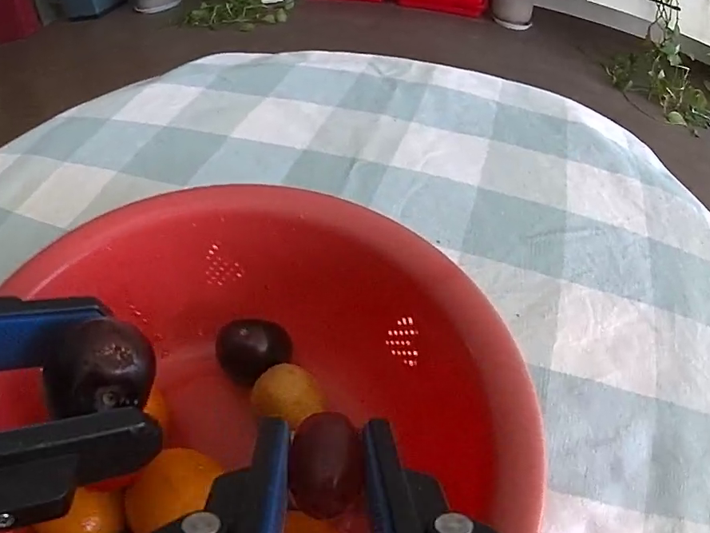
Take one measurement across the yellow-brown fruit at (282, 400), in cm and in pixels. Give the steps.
True size ≈ 2.2 cm
Edge pixels: (261, 416), (312, 378)
Size in pixels = √((312 - 261)² + (416 - 378)²) = 64 px
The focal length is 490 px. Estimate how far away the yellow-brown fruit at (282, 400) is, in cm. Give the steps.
Depth = focal length × true size / size in pixels = 490 × 2.2 / 64 = 16.8 cm
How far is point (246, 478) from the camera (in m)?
0.10
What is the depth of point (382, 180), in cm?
26.8
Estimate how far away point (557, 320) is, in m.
0.20
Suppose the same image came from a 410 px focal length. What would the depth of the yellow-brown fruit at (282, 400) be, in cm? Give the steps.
Depth = focal length × true size / size in pixels = 410 × 2.2 / 64 = 14.1 cm
